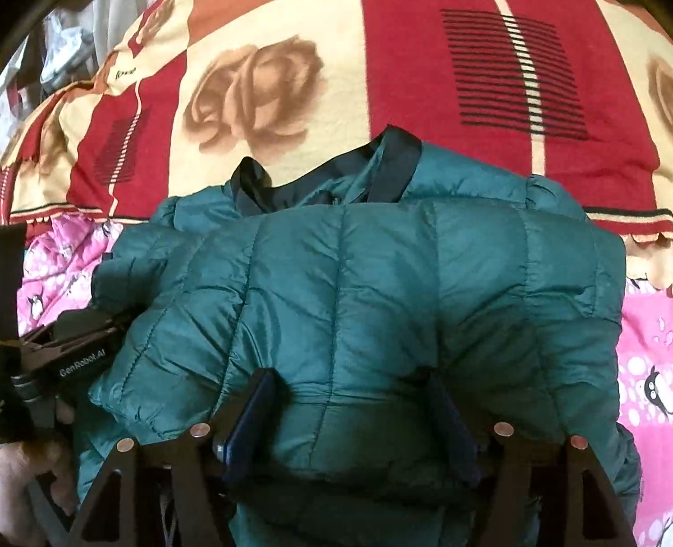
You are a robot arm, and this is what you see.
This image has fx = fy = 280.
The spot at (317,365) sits 0.111 metres from the camera.
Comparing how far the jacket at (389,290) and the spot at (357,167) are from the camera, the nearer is the jacket at (389,290).
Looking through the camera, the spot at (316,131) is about 0.222 metres away.
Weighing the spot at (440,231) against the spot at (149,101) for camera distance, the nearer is the spot at (440,231).
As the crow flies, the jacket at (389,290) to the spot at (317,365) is 0.045 metres.
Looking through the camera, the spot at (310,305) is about 0.123 metres away.
